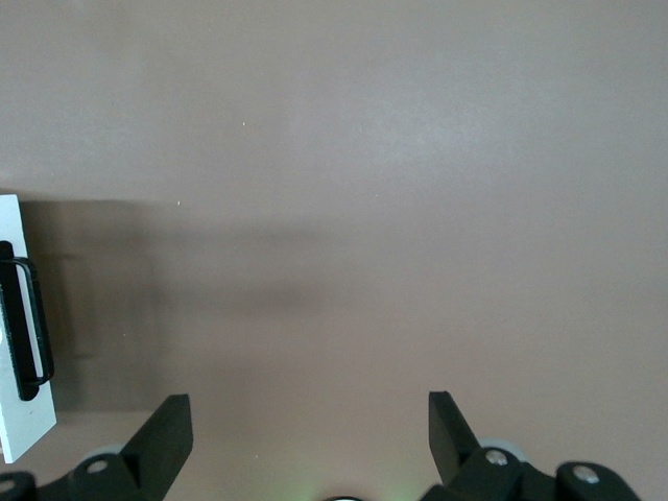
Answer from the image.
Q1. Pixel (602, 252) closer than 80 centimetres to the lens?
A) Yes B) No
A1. A

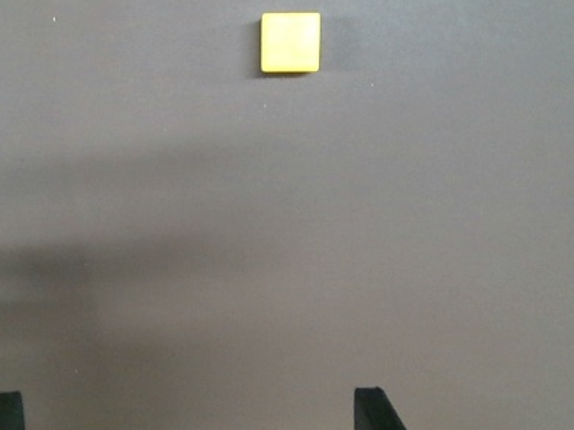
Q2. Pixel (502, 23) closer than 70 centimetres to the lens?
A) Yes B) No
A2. A

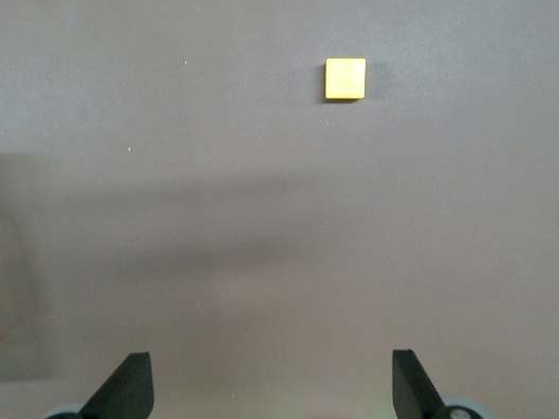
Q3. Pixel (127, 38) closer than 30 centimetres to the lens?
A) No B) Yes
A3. A

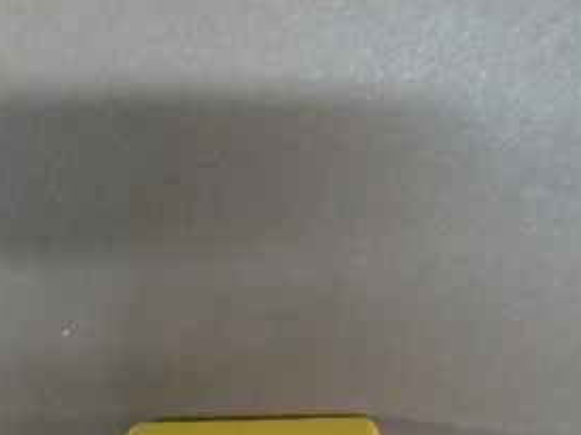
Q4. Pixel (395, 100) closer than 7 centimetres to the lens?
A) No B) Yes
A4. A

